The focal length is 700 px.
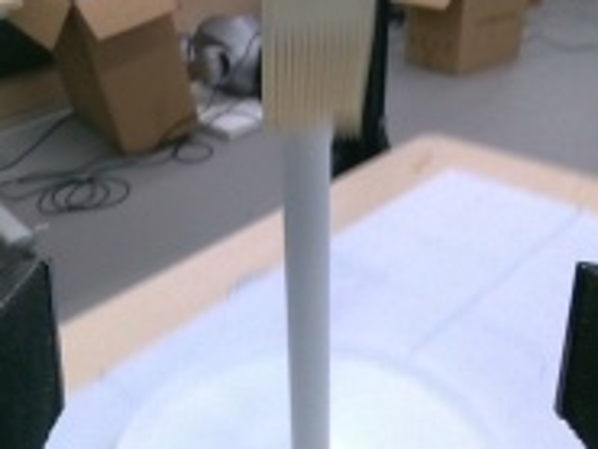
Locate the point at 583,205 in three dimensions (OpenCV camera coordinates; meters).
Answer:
(0.253, -0.016, 0.651)

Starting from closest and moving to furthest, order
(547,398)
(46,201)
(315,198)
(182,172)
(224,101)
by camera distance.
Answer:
1. (315,198)
2. (547,398)
3. (46,201)
4. (182,172)
5. (224,101)

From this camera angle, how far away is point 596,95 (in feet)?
9.02

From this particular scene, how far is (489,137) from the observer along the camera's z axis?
2.43m

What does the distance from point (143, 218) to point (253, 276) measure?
146.5 centimetres

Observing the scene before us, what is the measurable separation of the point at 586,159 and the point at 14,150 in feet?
6.15

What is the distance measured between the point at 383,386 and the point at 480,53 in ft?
9.23

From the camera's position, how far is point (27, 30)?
85.83 inches

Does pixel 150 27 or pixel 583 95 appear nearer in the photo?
pixel 150 27

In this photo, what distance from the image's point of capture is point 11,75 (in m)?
2.55

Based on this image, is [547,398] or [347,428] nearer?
[347,428]

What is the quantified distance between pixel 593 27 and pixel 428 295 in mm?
3477

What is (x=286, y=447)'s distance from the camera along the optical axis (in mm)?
367

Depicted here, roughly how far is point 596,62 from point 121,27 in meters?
2.07

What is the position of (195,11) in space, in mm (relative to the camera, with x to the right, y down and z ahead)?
(-442, -895, 2989)

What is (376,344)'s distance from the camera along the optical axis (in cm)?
46.2

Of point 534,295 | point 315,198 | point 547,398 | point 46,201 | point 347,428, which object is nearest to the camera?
point 315,198

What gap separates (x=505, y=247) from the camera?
569 mm

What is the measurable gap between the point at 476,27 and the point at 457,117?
0.57m

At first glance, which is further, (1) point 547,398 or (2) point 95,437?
(1) point 547,398

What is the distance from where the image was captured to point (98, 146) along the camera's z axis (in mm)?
2387

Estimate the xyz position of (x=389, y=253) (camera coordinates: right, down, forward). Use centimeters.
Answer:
(7.0, 2.4, 56.2)

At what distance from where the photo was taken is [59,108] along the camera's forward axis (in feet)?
8.91
